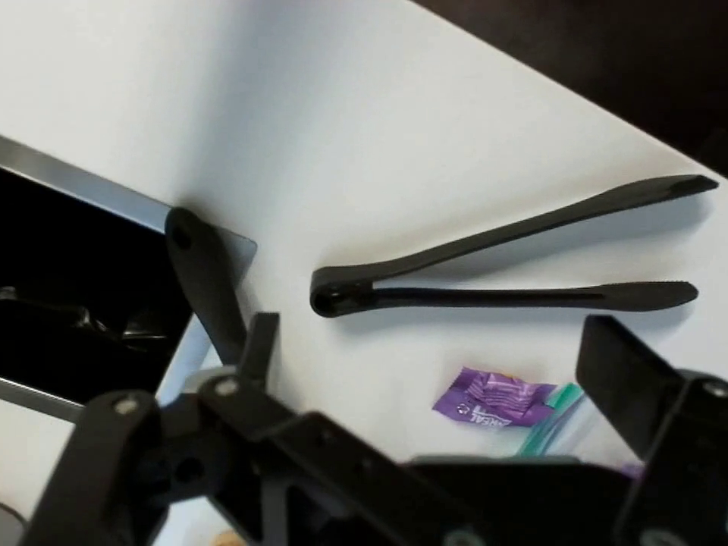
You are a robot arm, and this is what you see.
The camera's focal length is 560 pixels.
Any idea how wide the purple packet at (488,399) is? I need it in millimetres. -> 37 millimetres.
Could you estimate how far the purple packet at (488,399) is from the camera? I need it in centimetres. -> 37.2 centimetres.
